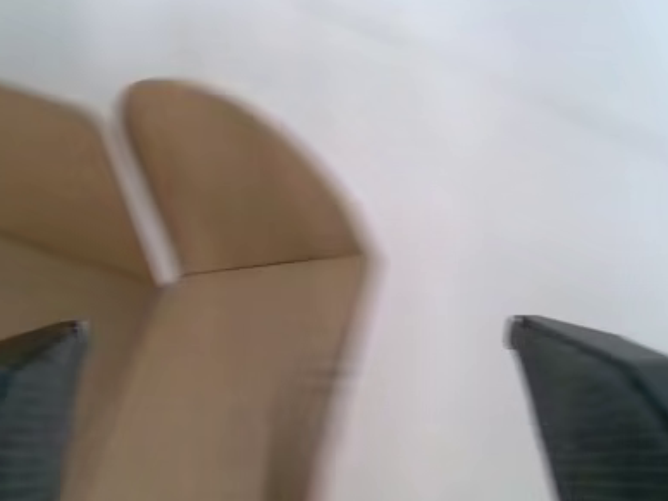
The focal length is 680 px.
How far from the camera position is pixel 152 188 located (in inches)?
6.43

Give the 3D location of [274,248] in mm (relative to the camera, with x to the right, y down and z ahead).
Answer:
(-15, 0, 165)

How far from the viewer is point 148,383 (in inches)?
6.03

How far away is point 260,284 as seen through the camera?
16.5 cm

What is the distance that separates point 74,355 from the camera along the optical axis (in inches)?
3.59

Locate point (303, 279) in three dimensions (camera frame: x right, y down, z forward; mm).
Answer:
(-7, 7, 163)

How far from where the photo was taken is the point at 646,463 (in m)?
0.070

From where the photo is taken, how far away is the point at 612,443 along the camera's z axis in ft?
0.247

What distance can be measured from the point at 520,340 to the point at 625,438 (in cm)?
3.2

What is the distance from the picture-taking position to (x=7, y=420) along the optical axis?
6.4 cm

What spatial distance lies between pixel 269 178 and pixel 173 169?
0.076ft

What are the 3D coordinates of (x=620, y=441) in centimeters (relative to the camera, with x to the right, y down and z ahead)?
(3.0, 2.0, 7.4)

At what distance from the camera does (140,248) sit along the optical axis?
17.0 centimetres

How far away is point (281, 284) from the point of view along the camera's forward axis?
16.3 centimetres
